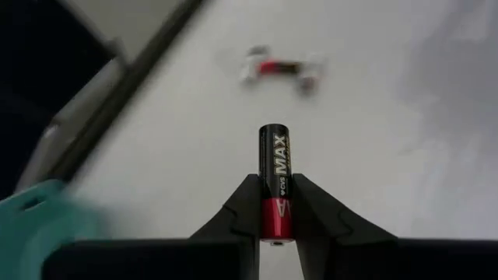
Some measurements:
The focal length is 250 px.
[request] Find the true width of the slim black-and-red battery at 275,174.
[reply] About 1.1 centimetres.
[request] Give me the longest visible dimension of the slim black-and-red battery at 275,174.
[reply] About 4.9 centimetres.
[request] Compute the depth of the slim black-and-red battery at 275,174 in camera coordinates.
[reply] About 9.7 centimetres.
